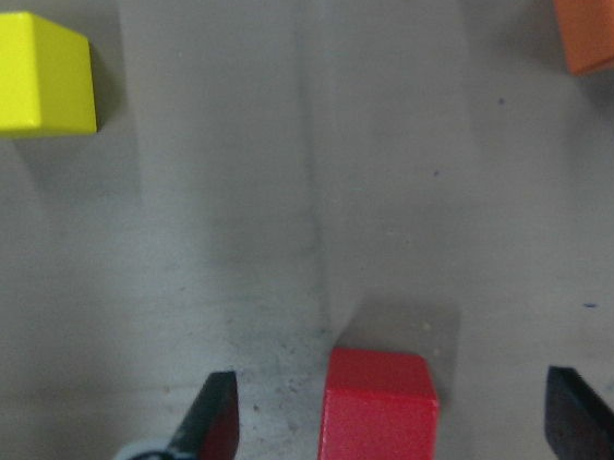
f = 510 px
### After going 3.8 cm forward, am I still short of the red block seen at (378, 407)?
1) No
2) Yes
2

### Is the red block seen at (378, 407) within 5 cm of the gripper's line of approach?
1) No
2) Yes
2

